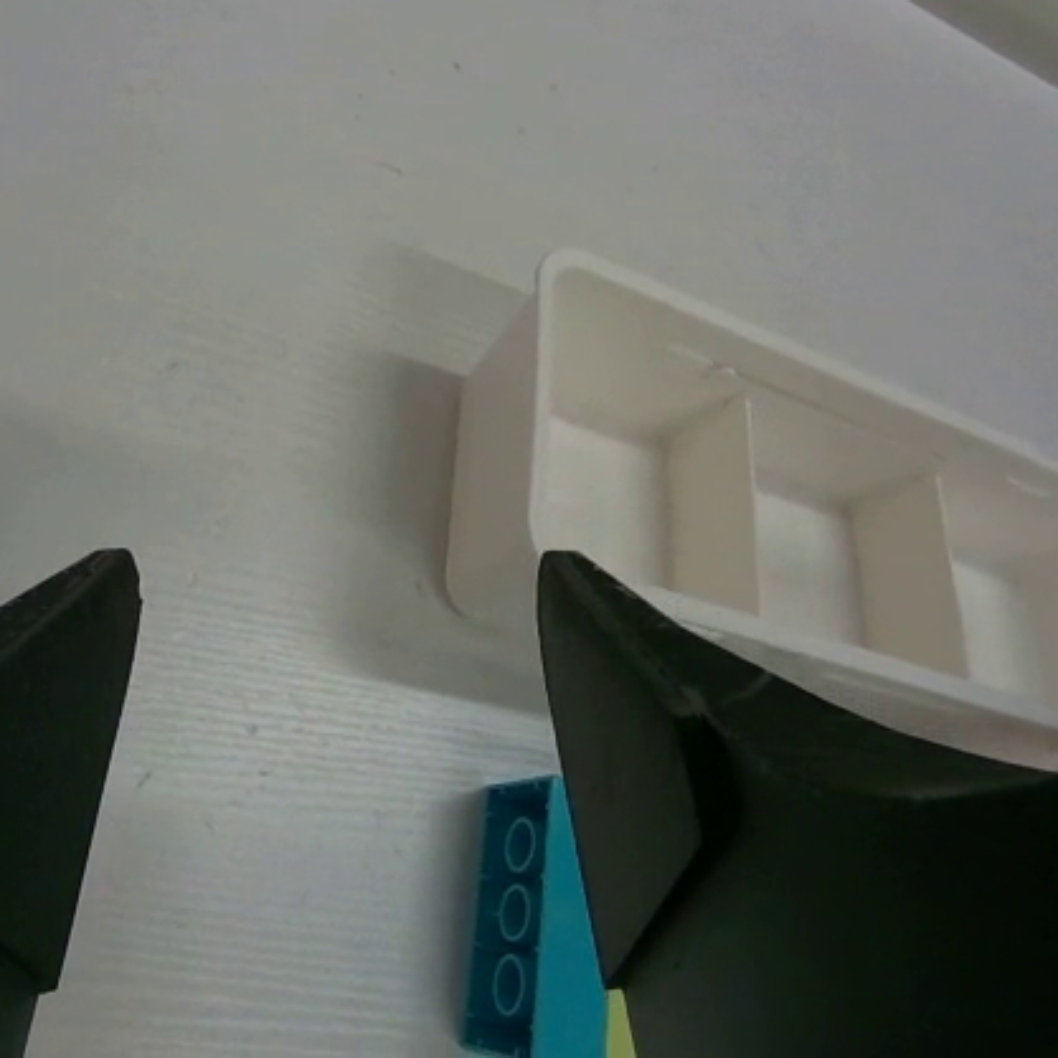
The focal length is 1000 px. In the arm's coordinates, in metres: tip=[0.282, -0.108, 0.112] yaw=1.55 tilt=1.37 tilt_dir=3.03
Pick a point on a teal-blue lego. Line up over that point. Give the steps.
Teal-blue lego: pixel (539, 1005)
Spot straight below the gripper: (173, 716)
Offset right in the picture ≈ 0.080 m
Offset up in the picture ≈ -0.062 m
Picture right, in the arm's axes = (cos(yaw), sin(yaw)) = (cos(1.55), sin(1.55)) = (0.021, 1.000)
Picture up, in the arm's axes = (-sin(yaw), cos(yaw)) = (-1.000, 0.021)
Move = offset right * picture right + offset up * picture up = 0.080 * (0.021, 1.000) + (-0.062) * (-1.000, 0.021) = (0.064, 0.079) m
Goal = tip + move = (0.282, -0.108) + (0.064, 0.079) = (0.346, -0.029) m
Distance to move = sqrt(0.064^2 + 0.079^2) = 0.102 m
Already lined up (within 0.02 m)? 0.102 >= 0.02, so no
